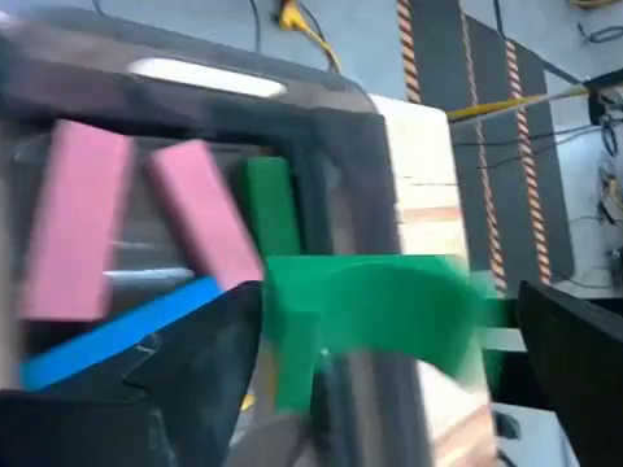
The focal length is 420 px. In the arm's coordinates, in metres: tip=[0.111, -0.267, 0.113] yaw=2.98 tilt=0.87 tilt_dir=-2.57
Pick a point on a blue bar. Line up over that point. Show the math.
Blue bar: pixel (116, 334)
Going straight down, the gripper lands at: (401, 301)
Error right in the picture: about -0.042 m
Error up in the picture: about -0.012 m
Picture right, in the arm's axes = (cos(yaw), sin(yaw)) = (cos(2.98), sin(2.98)) = (-0.987, 0.161)
Picture up, in the arm's axes = (-sin(yaw), cos(yaw)) = (-0.161, -0.987)
Move = error right * picture right + error up * picture up = -0.042 * (-0.987, 0.161) + (-0.012) * (-0.161, -0.987) = (0.043, 0.005) m
Target = tip + move = (0.111, -0.267) + (0.043, 0.005) = (0.154, -0.262) m
Distance to move = sqrt(0.043^2 + 0.005^2) = 0.043 m
Lined up before moving (within 0.02 m)? 0.043 >= 0.02, so no
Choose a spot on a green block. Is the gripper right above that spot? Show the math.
Green block: pixel (362, 318)
Going straight down, the gripper lands at: (401, 301)
Error right in the picture: about -0.009 m
Error up in the picture: about -0.003 m
Picture right, in the arm's axes = (cos(yaw), sin(yaw)) = (cos(2.98), sin(2.98)) = (-0.987, 0.161)
Picture up, in the arm's axes = (-sin(yaw), cos(yaw)) = (-0.161, -0.987)
Move = error right * picture right + error up * picture up = -0.009 * (-0.987, 0.161) + (-0.003) * (-0.161, -0.987) = (0.009, 0.002) m
Target = tip + move = (0.111, -0.267) + (0.009, 0.002) = (0.120, -0.265) m
Distance to move = sqrt(0.009^2 + 0.002^2) = 0.009 m
Lined up (within 0.02 m)? 0.009 < 0.02, so yes
